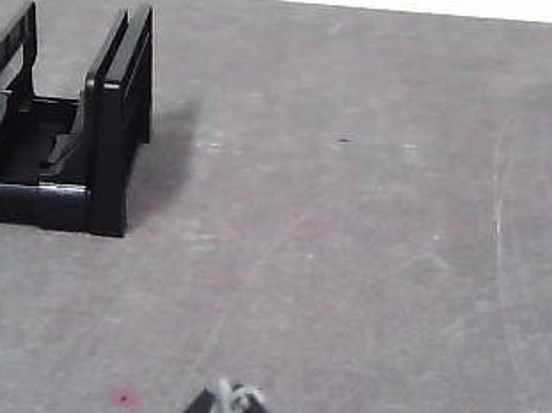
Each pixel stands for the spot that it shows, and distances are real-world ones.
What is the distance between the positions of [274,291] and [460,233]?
0.116 meters

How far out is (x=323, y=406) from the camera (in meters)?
0.298

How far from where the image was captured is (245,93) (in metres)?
0.555

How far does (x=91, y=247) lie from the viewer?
1.228 ft

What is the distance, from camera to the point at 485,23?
73.9cm

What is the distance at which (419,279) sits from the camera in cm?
37.7

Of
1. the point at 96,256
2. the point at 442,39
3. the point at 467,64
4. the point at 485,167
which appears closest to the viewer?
the point at 96,256

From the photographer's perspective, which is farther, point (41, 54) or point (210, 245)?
point (41, 54)

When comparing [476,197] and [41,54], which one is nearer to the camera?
[476,197]

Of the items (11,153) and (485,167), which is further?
(485,167)

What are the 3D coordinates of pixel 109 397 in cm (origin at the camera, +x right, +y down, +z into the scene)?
(-6.2, 7.1, 28.9)

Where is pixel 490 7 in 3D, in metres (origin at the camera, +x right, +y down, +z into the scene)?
(0.192, -0.178, 0.746)

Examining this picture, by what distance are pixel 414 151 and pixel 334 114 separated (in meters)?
0.066

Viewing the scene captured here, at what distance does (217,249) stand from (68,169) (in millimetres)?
81

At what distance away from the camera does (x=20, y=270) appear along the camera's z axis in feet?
1.157

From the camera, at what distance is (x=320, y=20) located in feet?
2.326

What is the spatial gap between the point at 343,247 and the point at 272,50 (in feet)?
0.909

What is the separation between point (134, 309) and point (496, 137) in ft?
0.949

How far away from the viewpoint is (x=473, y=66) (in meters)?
0.637

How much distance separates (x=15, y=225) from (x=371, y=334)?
0.179 metres

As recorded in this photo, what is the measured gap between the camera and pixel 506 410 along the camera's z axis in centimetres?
30.6

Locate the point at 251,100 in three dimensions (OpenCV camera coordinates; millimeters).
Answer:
(-17, -72, 544)

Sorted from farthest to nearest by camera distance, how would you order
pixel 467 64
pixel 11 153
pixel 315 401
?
pixel 467 64 > pixel 11 153 > pixel 315 401
